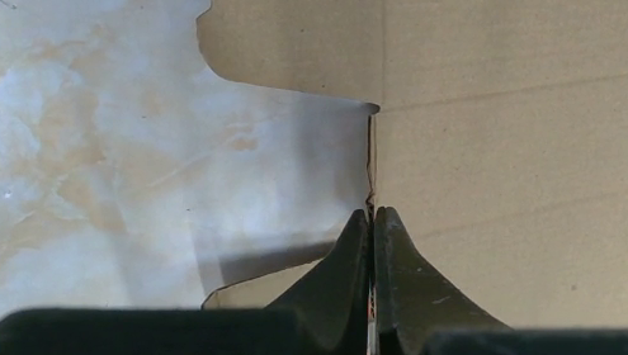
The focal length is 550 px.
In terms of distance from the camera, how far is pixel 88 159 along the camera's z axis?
0.500 feet

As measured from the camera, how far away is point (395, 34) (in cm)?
15.1

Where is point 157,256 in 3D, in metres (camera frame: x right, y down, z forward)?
(-0.047, 0.024, 0.173)

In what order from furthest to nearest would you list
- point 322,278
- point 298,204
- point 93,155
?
point 298,204
point 93,155
point 322,278

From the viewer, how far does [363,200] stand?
0.18 m

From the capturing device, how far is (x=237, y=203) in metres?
0.17

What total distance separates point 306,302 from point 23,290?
0.386 feet

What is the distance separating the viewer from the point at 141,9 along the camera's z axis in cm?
13.6

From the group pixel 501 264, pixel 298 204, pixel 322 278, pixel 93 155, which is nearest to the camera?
pixel 322 278

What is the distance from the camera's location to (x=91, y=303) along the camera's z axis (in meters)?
0.18

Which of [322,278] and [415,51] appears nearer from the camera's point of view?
[322,278]

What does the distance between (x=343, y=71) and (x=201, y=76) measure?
0.126 feet

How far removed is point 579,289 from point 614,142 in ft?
0.24

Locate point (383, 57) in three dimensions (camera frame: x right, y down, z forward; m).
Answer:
(0.020, -0.034, 0.154)

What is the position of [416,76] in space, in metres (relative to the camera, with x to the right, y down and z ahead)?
(0.031, -0.030, 0.159)

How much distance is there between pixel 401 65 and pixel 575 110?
0.226 feet

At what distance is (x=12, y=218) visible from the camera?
0.16 m

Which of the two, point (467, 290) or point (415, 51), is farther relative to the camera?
point (467, 290)

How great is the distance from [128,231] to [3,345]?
13.6 centimetres

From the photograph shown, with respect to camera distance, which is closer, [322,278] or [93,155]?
[322,278]

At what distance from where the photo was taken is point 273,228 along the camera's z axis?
0.18 m

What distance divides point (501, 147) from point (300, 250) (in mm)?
76

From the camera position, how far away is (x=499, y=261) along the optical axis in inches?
8.15
